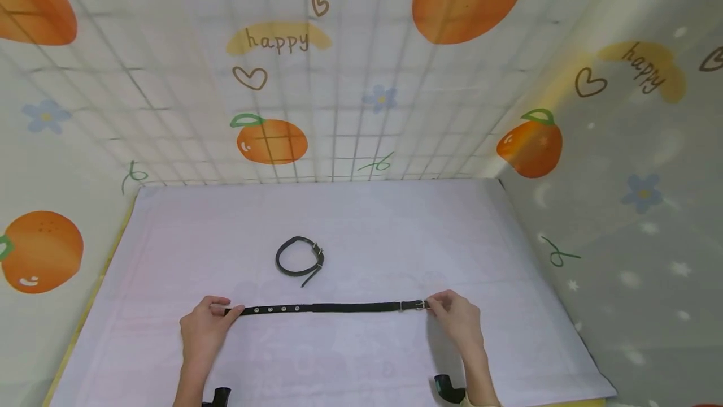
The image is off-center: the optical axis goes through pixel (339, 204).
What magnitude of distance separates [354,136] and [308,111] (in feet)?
0.42

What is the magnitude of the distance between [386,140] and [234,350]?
1.916 feet

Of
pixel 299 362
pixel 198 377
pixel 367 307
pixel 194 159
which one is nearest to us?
pixel 198 377

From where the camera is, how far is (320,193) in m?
0.77

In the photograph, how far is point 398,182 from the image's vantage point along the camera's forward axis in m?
0.81

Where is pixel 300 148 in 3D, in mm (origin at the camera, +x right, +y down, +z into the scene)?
(-94, -148, 668)

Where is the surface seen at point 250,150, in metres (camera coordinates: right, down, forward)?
(-0.209, -0.140, 0.654)

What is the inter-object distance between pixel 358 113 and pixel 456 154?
0.31 m

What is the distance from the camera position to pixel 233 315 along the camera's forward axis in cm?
55.0

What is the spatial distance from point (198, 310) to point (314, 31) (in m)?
0.56

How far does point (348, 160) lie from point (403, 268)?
32.5cm

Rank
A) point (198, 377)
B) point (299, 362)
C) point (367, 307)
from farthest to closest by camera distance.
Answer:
point (367, 307), point (299, 362), point (198, 377)

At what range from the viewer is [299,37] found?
1.413 ft

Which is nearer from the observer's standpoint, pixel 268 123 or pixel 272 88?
pixel 272 88

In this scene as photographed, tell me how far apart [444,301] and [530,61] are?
519 mm

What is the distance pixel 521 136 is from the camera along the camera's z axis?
0.66 m

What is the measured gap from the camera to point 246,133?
0.60m

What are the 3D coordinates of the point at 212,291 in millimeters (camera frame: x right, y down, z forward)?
(-274, 208, 602)

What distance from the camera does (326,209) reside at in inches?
28.97

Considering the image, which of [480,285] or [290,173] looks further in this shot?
[290,173]

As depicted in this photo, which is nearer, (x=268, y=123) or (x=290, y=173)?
(x=268, y=123)

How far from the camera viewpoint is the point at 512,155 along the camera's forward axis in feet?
2.32

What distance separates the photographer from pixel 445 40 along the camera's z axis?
44.5 cm
